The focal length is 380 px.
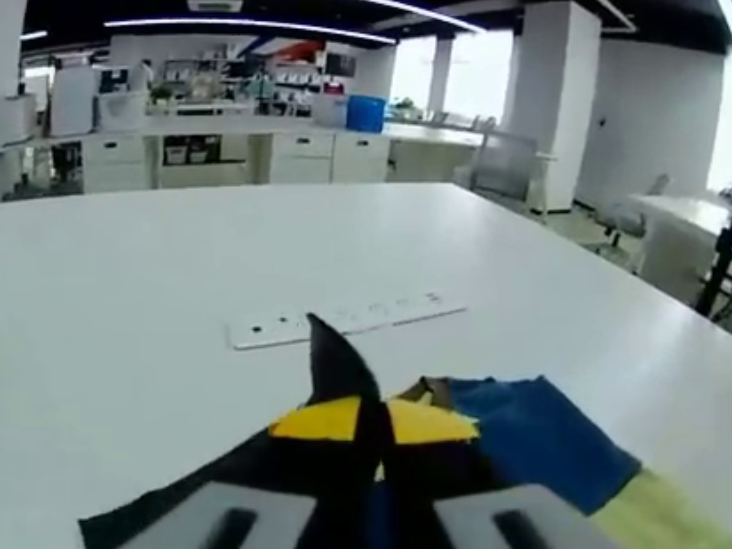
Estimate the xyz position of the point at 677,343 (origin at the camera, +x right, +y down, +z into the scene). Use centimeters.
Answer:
(47.6, 11.9, 42.3)

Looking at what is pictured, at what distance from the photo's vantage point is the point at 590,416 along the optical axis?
0.308 m

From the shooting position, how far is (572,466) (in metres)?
0.245

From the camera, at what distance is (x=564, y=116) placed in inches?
142.78

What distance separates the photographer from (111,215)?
2.033ft

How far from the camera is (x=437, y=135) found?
303.6 centimetres

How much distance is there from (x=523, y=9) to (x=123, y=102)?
16.555 feet

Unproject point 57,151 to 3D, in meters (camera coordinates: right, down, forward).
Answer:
(-3.177, -1.170, 2.732)

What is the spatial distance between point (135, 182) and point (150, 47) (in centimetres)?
512.8

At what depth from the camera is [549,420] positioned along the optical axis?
11.55 inches

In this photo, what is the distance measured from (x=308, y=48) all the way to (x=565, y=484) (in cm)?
617.7

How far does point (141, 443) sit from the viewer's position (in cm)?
23.2

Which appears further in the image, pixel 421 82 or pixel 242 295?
pixel 421 82

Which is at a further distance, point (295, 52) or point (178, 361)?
point (295, 52)

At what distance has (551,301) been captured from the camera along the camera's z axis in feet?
1.709

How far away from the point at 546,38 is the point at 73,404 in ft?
16.334

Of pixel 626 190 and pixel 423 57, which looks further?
pixel 423 57

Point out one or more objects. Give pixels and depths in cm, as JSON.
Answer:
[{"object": "white power strip", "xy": [345, 318], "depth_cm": 43.0}]
